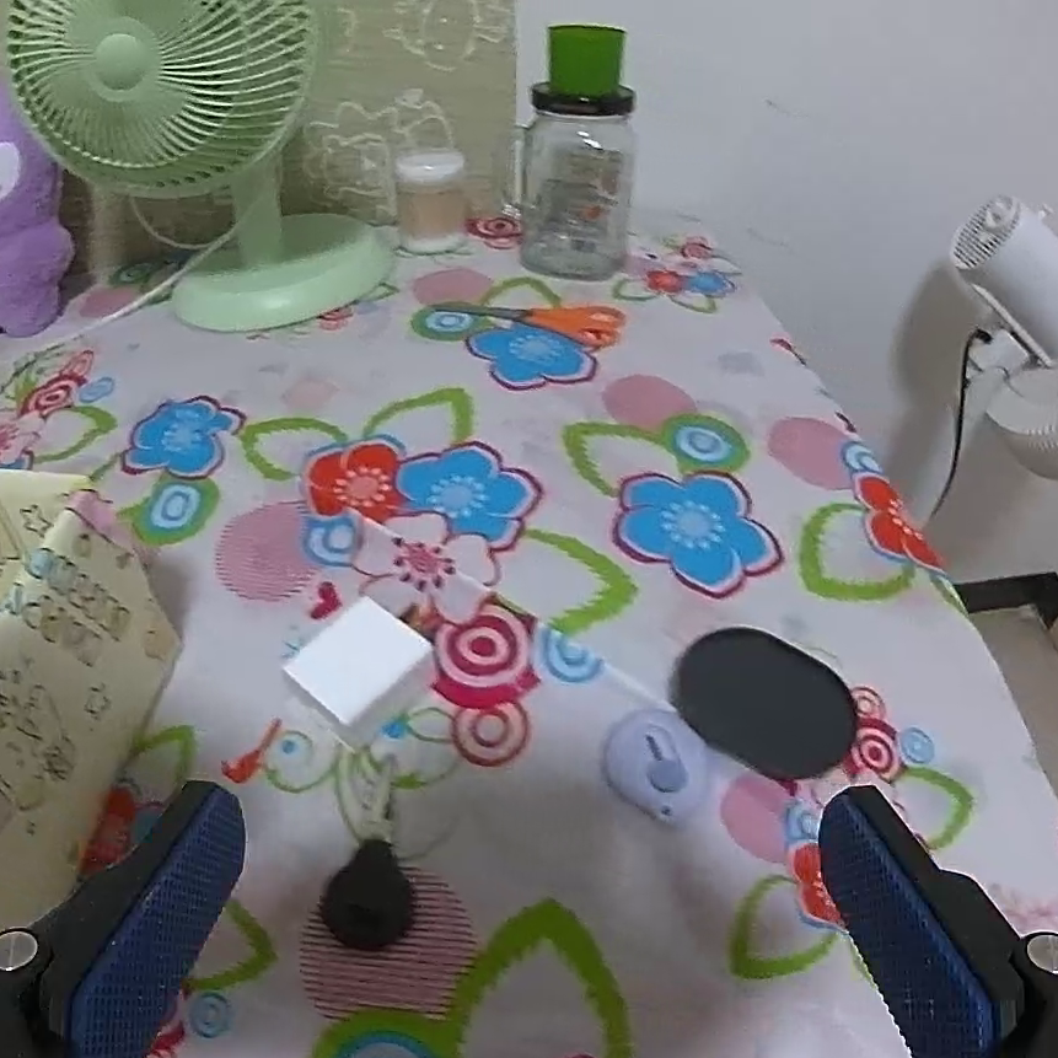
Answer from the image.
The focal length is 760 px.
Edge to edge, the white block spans 4.6 centimetres.
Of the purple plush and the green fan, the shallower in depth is the green fan.
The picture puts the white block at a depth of 26.9 centimetres.
